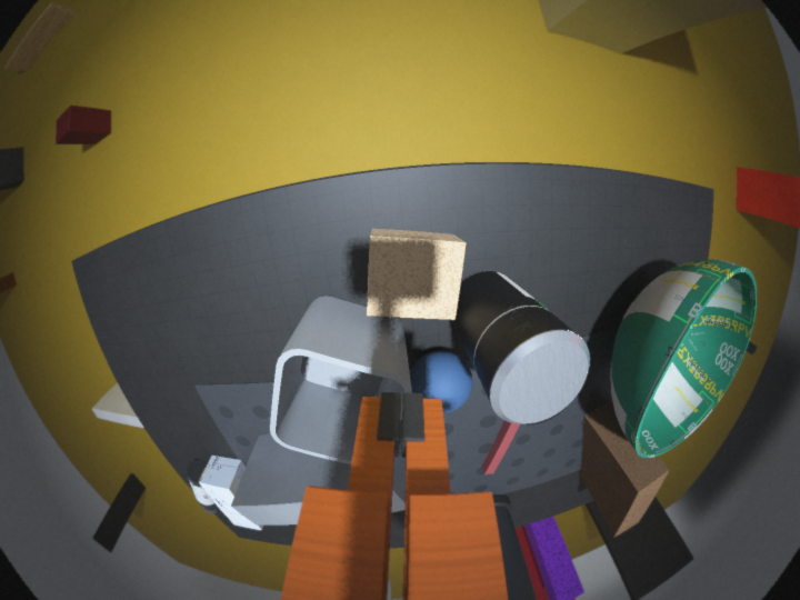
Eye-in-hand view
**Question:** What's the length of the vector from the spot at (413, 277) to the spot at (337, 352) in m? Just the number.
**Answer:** 0.074

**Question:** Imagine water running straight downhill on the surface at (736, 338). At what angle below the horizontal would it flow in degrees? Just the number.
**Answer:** 85

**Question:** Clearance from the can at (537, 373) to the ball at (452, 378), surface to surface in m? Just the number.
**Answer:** 0.013

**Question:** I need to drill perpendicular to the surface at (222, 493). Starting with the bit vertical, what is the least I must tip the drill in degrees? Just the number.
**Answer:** 1

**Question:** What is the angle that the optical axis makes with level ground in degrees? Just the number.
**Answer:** 69

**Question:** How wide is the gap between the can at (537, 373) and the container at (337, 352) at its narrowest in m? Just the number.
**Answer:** 0.043

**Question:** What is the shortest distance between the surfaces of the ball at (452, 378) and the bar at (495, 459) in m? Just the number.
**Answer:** 0.091

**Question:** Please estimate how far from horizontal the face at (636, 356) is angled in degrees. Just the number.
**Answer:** 77

